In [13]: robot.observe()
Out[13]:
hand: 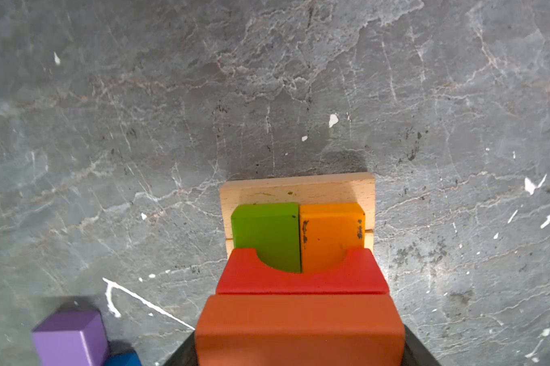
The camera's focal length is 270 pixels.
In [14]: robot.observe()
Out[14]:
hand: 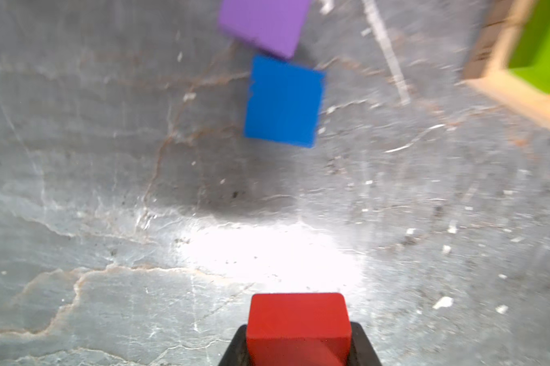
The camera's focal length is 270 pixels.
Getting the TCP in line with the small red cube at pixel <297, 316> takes 0 mm left and 19 mm up.
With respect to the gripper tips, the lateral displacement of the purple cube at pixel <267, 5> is 10 mm left.
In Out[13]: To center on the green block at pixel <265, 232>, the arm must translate left.
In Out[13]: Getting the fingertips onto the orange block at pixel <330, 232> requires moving 15 mm right, 18 mm up and 37 mm forward.
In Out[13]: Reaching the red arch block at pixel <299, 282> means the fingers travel 1 mm right, 16 mm up and 11 mm forward.
